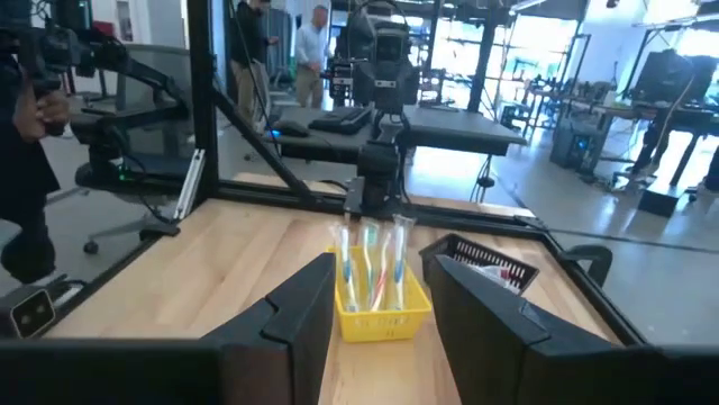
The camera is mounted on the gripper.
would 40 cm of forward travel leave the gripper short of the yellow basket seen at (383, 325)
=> No.
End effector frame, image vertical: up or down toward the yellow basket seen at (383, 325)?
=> Down.
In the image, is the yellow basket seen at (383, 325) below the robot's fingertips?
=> Yes.
